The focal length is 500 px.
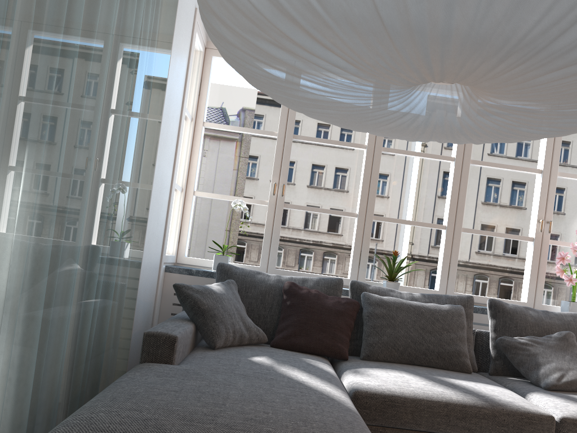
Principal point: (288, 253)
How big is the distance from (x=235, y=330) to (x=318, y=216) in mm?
56882

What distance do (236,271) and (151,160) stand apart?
0.87 meters

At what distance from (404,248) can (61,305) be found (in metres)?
26.8

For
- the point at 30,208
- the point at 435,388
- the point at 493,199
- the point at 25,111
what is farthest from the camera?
the point at 493,199

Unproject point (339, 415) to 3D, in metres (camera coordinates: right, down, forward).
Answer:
(0.18, 0.56, 1.72)

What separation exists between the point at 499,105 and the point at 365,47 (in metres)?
0.50

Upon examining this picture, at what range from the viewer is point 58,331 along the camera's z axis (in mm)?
1789

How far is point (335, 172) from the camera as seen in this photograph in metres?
58.8

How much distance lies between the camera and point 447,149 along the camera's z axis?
5243 centimetres

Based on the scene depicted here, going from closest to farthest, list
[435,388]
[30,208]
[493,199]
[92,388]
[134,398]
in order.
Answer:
[30,208] → [134,398] → [92,388] → [435,388] → [493,199]

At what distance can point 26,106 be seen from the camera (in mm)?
1373

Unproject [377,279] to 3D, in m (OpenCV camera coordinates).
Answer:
(10.13, 2.87, 56.50)

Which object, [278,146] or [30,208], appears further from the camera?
[278,146]

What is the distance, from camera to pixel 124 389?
1.70m

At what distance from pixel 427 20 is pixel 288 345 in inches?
82.2

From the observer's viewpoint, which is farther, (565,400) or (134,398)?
(565,400)

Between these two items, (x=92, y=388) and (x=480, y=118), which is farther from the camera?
(x=92, y=388)

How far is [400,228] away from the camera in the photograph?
184 feet

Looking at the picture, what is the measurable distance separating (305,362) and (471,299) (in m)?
1.33

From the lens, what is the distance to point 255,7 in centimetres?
116

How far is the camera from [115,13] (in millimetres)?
1922

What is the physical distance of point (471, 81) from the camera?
126 centimetres

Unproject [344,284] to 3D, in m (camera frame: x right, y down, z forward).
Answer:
(0.43, 0.23, 3.78)
